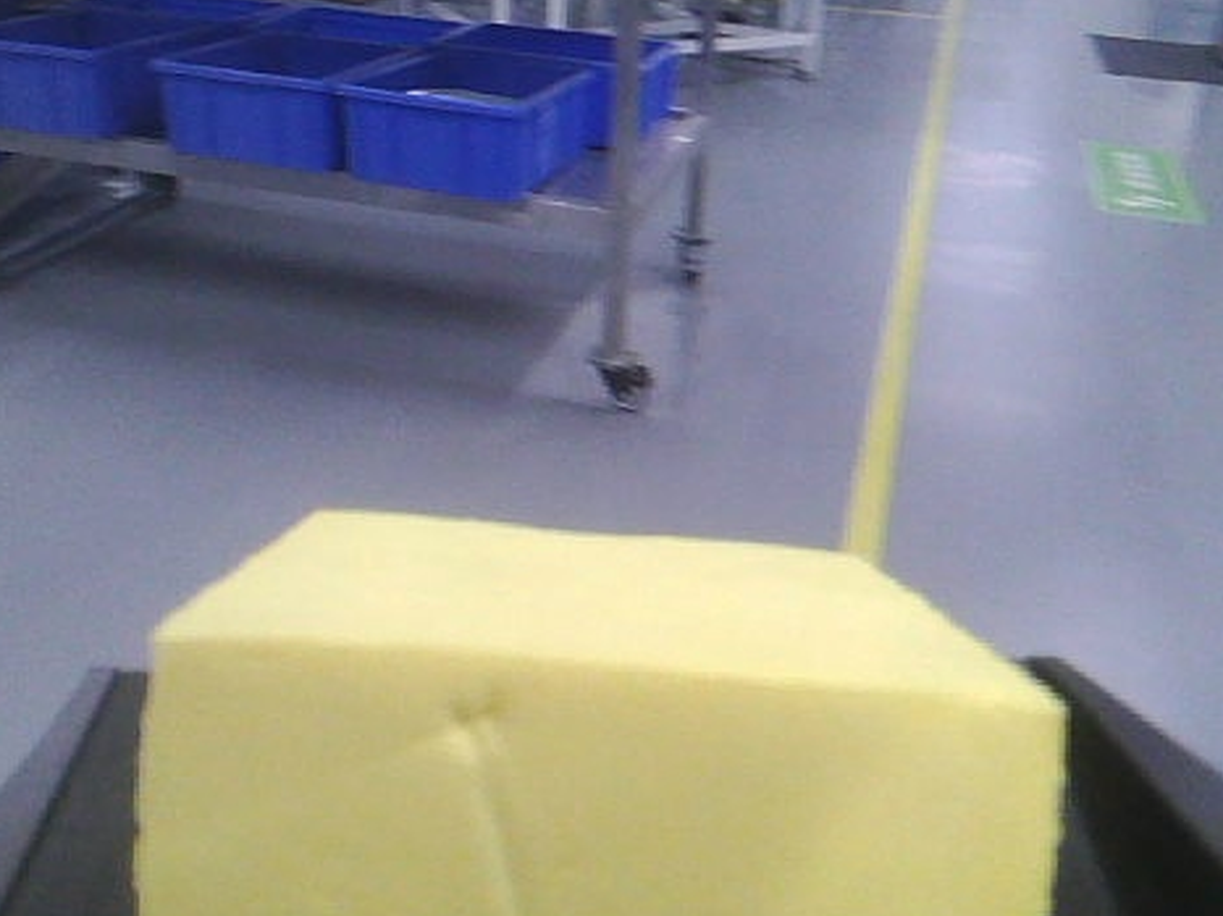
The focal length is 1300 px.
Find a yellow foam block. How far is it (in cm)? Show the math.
Location: (502, 796)
Endpoints: (140, 791), (1058, 791)
Size in pixels = 1058 - 140 = 918 px
Actual size ≈ 5.7 cm
Distance from the camera = focal length * actual size / size in pixels = 1300 * 5.7 / 918 = 8.1 cm
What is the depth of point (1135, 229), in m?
3.220
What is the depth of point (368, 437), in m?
2.225
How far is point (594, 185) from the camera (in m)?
2.317
